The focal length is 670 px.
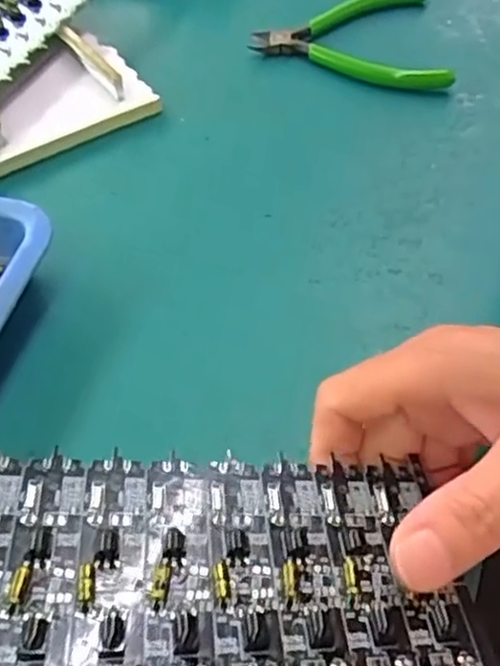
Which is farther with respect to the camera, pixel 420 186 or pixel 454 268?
pixel 420 186

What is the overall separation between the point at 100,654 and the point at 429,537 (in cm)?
8.0

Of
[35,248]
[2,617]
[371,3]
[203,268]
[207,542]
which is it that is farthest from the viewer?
[371,3]

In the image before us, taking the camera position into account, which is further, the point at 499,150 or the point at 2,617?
the point at 499,150

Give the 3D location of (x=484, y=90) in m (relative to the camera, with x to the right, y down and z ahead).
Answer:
(0.129, -0.134, 0.360)

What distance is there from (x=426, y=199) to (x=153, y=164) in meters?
0.139

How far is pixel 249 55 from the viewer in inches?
15.42

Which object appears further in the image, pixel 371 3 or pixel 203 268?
pixel 371 3

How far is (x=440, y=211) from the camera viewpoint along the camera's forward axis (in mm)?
312

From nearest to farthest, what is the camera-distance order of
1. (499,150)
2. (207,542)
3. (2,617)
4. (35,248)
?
(2,617)
(207,542)
(35,248)
(499,150)

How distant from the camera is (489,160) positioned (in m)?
0.330

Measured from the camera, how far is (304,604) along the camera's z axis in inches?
6.56

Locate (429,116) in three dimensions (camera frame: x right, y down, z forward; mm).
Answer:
(97, -117, 353)

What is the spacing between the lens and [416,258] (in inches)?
11.63

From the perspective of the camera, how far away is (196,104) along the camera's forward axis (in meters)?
0.369

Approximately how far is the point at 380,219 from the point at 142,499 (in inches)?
7.28

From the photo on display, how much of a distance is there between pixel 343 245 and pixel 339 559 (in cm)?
16.1

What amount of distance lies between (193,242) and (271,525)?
161 millimetres

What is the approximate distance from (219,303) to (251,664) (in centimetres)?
15.7

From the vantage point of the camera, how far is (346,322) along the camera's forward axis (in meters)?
0.276

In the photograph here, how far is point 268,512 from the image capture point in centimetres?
18.4

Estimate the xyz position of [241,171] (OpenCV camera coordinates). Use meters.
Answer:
(-0.004, -0.082, 0.337)

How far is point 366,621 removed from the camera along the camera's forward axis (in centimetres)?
16.6
